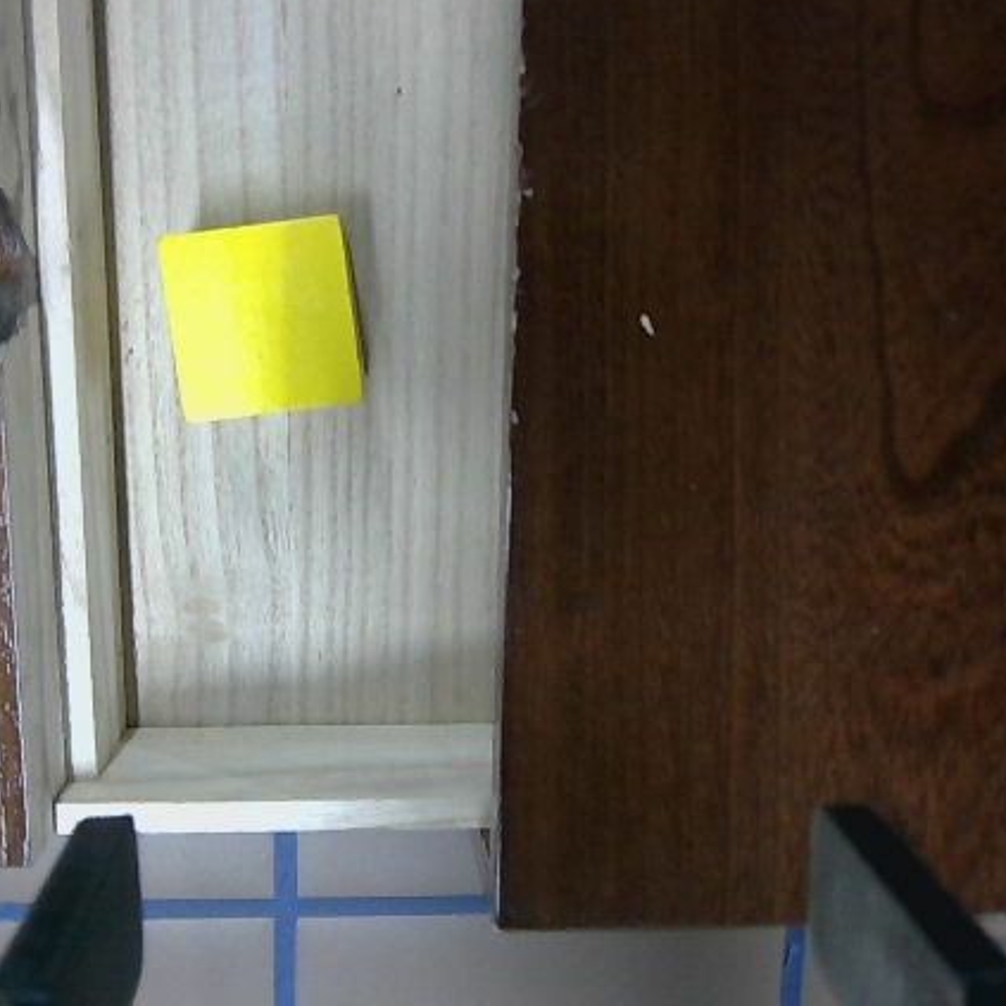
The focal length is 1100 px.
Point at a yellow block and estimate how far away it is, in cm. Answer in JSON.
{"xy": [258, 293], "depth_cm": 29.2}
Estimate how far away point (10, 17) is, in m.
0.278
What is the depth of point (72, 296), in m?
0.303
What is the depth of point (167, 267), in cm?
29.1
